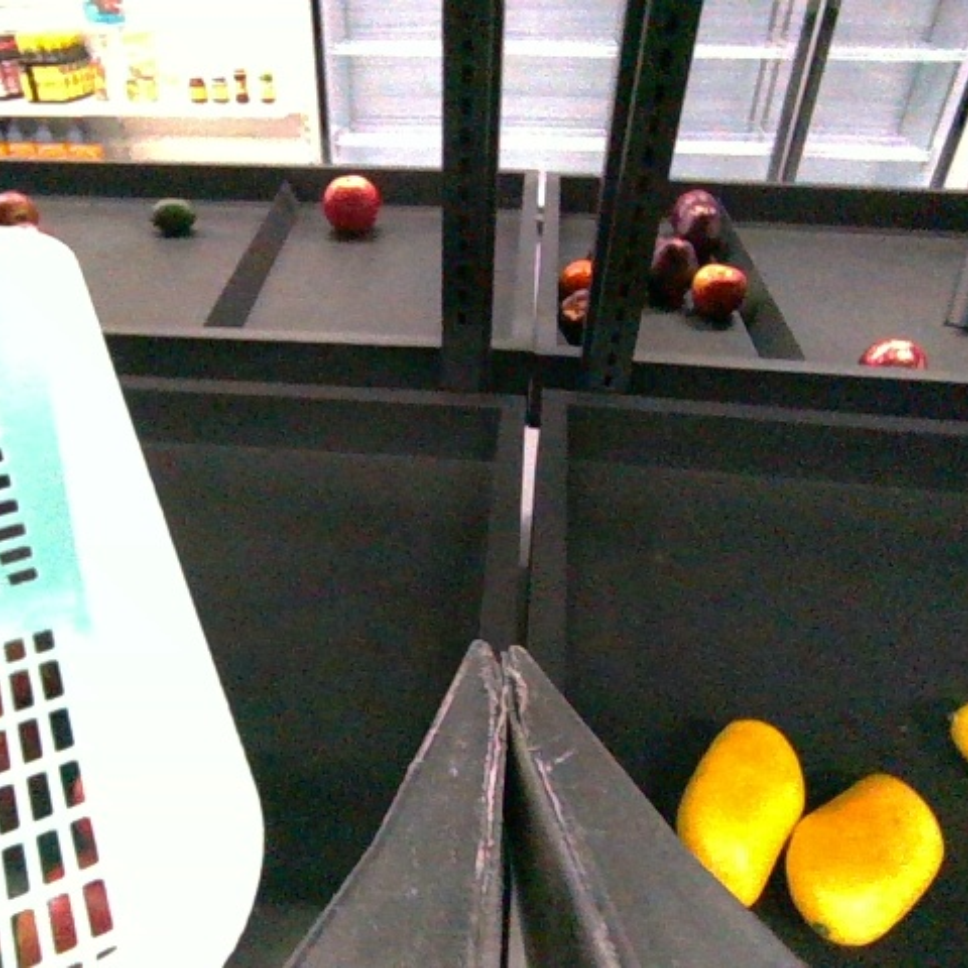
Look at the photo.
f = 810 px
Query: From the camera's view, can you rule out the yellow mango at <745, 791> being to the left of the red apple at <351, 200>? Format: JSON
Result: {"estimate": "yes"}
Query: With equal real widths, which would appear narrower in the image: the yellow mango at <745, 791> or the red apple at <351, 200>? Format: JSON
Result: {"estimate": "the red apple"}
Query: With y measured upward from the image's bottom edge, which of the red apple at <351, 200> or the yellow mango at <745, 791> comes first when sorting by y descending? Format: JSON
Result: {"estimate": "the red apple"}
Query: If your gaze crosses the photo side to side and lands on the red apple at <351, 200> later than the yellow mango at <745, 791>, which edge is it heading toward, left or right? Format: JSON
Result: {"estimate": "left"}
Query: Judging sizes from this photo as if everything were the same distance away, would you overestimate or underestimate the size of the red apple at <351, 200> relative to the yellow mango at <745, 791>? Format: JSON
Result: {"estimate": "underestimate"}
